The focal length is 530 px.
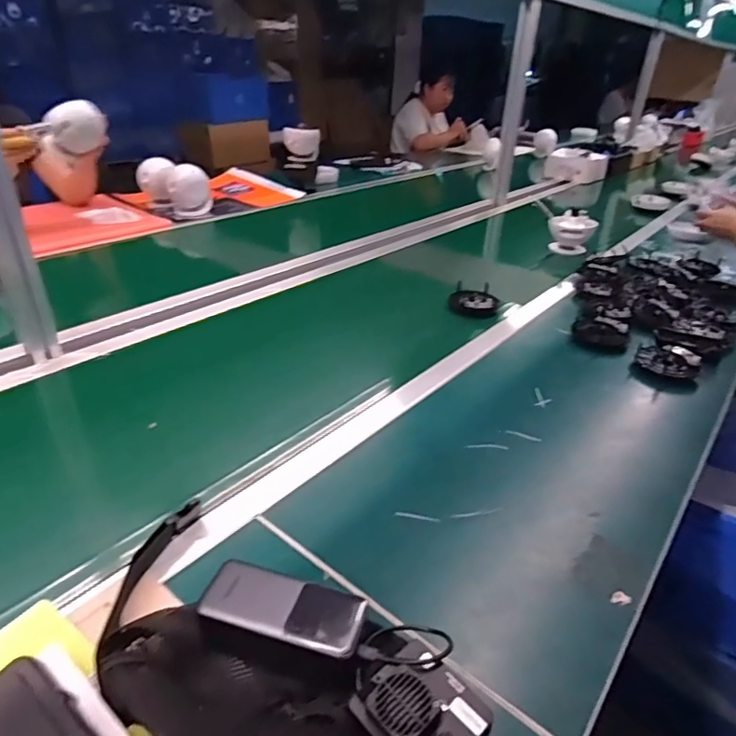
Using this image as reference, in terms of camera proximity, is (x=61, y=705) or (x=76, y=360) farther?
(x=76, y=360)

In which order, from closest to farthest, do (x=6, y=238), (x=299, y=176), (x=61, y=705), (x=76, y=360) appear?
(x=61, y=705) → (x=6, y=238) → (x=76, y=360) → (x=299, y=176)

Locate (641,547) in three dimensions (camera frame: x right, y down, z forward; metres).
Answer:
(0.284, 0.186, 0.544)

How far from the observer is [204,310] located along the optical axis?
3.280 ft

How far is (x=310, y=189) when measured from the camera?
183.7 centimetres

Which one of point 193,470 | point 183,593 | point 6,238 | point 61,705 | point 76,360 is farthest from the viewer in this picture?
point 193,470

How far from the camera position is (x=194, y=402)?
95.2 cm

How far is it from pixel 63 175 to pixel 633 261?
1.533 m

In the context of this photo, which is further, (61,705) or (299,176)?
(299,176)

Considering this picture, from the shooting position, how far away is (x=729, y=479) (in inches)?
46.50

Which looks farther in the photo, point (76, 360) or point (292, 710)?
point (76, 360)

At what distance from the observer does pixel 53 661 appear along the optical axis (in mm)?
413

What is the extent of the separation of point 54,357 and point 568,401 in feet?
2.552

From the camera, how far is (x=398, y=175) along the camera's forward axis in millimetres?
2122

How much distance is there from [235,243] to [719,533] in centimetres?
154.9

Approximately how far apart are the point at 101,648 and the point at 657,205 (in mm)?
2044

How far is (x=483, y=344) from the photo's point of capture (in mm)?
956

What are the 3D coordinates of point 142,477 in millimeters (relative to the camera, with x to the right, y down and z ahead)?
(-384, 186, 910)

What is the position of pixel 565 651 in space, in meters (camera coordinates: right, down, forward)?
(0.169, 0.242, 0.449)

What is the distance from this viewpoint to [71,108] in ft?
4.026

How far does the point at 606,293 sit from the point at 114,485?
1003 mm

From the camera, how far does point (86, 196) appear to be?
1548 millimetres

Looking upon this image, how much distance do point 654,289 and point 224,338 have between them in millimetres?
881
